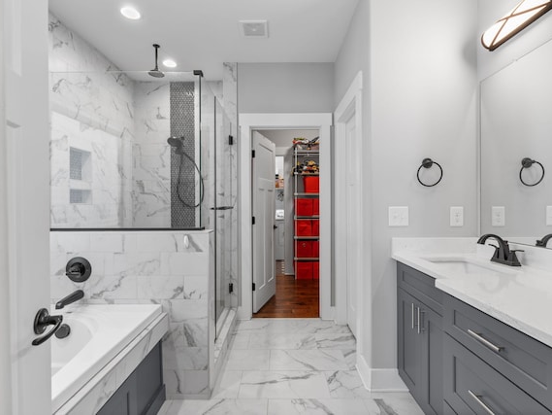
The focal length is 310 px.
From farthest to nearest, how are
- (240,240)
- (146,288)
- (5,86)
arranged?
1. (240,240)
2. (146,288)
3. (5,86)

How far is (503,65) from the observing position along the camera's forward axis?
1.85 m

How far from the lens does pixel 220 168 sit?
283cm

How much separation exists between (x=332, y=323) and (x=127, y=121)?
2.62 metres

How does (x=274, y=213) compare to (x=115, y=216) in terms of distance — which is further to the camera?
(x=274, y=213)

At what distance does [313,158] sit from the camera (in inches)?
208

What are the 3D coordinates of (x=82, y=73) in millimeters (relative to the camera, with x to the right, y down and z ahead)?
(-1253, -868, 2021)

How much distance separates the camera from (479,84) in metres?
2.04

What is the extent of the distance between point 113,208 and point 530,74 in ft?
8.21

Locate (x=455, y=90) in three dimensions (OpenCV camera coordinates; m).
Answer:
(1.18, -0.76, 2.05)

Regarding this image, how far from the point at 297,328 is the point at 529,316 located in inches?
94.3

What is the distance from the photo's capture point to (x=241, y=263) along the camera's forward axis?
3315 millimetres

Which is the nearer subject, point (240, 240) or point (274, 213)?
point (240, 240)

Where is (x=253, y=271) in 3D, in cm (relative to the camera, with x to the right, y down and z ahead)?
(-24, 70, 340)

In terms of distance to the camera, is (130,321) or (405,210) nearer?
(130,321)

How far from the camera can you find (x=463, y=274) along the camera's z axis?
1528mm

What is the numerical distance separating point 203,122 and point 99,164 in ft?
2.32

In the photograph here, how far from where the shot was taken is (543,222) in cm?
157

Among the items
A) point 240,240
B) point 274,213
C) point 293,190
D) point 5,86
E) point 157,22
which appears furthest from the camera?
point 293,190

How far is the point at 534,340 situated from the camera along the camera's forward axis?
2.94ft

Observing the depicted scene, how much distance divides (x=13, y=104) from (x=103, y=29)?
2.44m

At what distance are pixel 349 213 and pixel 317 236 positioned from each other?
7.30 feet

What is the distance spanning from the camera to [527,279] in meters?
1.41
